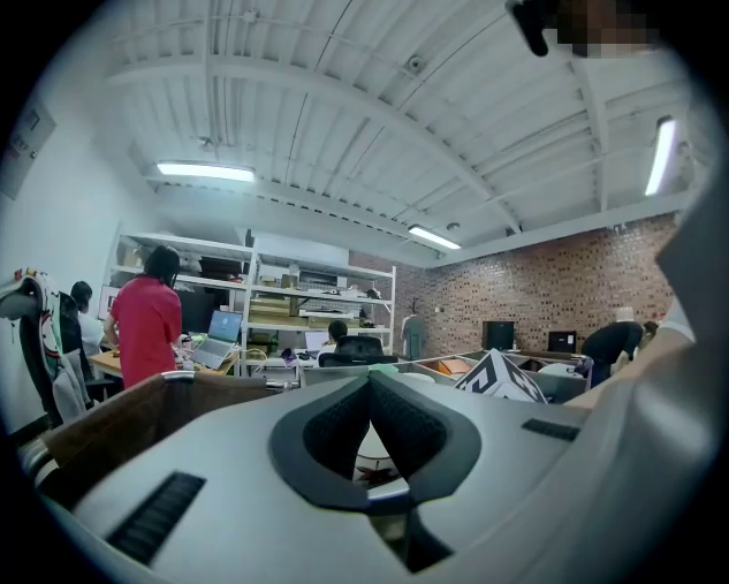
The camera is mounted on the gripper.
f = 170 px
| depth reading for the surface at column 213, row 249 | 1.67 m |
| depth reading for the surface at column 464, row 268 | 3.34 m |
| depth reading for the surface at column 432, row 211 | 2.54 m |
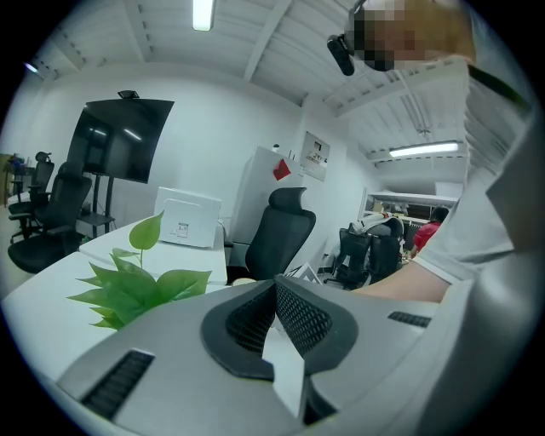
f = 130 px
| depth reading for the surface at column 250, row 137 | 1.45 m |
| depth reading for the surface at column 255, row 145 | 1.49 m |
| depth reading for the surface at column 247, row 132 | 1.43 m |
